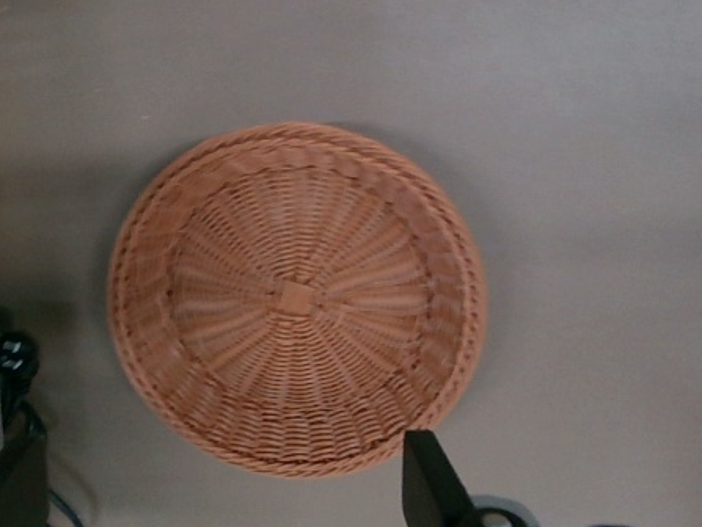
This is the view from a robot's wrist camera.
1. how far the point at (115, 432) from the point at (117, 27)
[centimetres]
Estimated: 36.4 cm.
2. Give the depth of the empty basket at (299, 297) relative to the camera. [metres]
Depth: 0.512 m.
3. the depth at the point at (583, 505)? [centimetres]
58.9 cm.
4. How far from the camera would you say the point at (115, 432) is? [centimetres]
56.7 cm.
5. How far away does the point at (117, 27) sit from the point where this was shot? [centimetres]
That's 45.8 cm.
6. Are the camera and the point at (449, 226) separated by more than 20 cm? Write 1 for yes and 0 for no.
1
